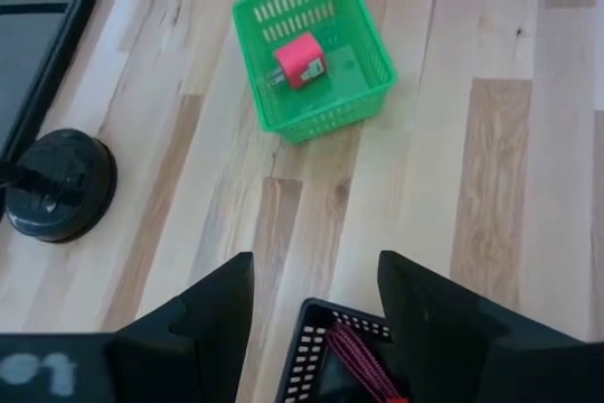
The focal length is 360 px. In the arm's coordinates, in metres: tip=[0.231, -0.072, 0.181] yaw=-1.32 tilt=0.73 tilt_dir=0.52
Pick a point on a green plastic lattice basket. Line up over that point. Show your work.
Green plastic lattice basket: pixel (347, 116)
Spot straight below the gripper: (353, 306)
Error right in the picture: about 0.002 m
Error up in the picture: about 0.162 m
Picture right, in the arm's axes = (cos(yaw), sin(yaw)) = (cos(-1.32), sin(-1.32)) = (0.248, -0.969)
Picture up, in the arm's axes = (-sin(yaw), cos(yaw)) = (0.969, 0.248)
Move = error right * picture right + error up * picture up = 0.002 * (0.248, -0.969) + 0.162 * (0.969, 0.248) = (0.157, 0.038) m
Goal = tip + move = (0.231, -0.072) + (0.157, 0.038) = (0.388, -0.034) m
Length of the move = sqrt(0.157^2 + 0.038^2) = 0.162 m
Lined up already (within 0.02 m)? 0.162 >= 0.02, so no
